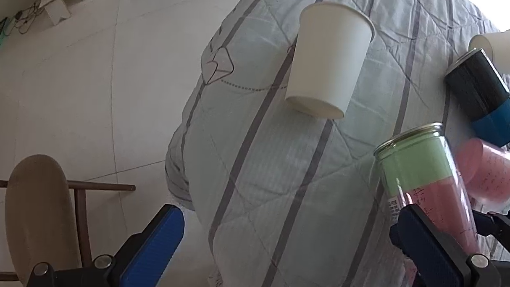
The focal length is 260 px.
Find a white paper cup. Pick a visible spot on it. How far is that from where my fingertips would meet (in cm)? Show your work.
Where the fingertips would meet: pixel (288, 199), depth ≈ 13.1 cm
White paper cup: pixel (335, 34), depth ≈ 20.0 cm
Ahead = object depth - fingertip depth = 20.0 - 13.1 = 6.9 cm
Right of the fingertips ≈ 3.9 cm
Down from the fingertips ≈ -11.5 cm
Straight-line distance = √(ahead² + right² + down²) = √(6.9² + 3.9² + (-11.5)²) = 14.0 cm
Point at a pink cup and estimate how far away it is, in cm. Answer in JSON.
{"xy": [492, 172], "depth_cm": 19.4}
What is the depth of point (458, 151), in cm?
24.7
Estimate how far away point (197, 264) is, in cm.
80.1
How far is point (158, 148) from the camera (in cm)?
92.7
